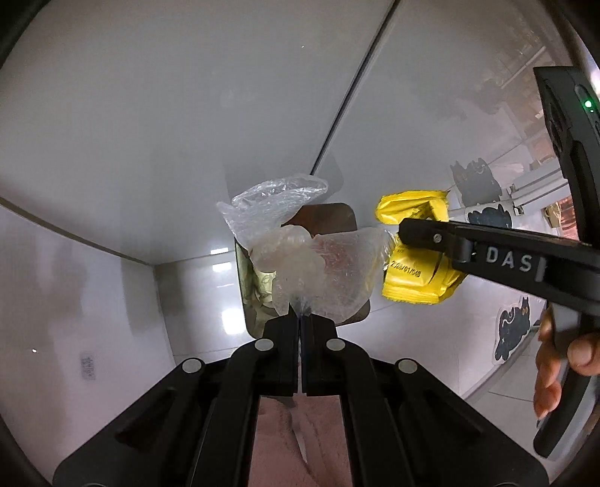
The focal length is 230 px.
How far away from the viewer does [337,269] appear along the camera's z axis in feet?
0.401

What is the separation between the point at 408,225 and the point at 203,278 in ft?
2.018

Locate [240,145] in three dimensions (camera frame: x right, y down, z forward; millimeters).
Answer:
(-54, -86, 191)

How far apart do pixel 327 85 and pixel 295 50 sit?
0.140 ft

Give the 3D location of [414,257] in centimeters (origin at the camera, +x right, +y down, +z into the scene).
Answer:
(7.2, 1.0, 13.3)

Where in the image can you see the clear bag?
[308,262]

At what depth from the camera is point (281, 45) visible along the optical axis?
0.319 feet

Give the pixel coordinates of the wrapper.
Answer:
[416,277]

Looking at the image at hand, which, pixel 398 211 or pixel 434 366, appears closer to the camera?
pixel 398 211

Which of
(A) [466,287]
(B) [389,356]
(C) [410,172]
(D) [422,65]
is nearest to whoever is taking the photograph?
(D) [422,65]

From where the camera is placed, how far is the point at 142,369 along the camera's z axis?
0.353 metres

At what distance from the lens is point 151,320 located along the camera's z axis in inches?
18.64

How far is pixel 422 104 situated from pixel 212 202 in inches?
10.88

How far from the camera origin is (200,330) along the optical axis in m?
0.591

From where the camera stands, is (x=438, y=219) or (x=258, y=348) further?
(x=438, y=219)

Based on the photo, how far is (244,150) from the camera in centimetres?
20.1

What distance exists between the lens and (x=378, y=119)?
7.39 inches

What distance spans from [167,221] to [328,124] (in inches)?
10.63

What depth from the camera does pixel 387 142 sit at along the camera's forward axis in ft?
0.766
